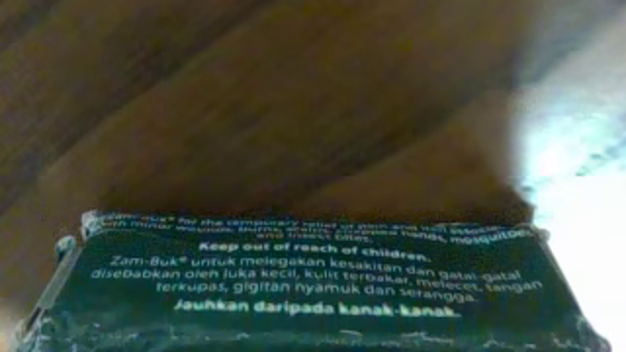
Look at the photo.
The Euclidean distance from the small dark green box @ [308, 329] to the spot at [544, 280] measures 3 centimetres.
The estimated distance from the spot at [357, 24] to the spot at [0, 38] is 4 centimetres.
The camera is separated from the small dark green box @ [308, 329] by 6 centimetres.
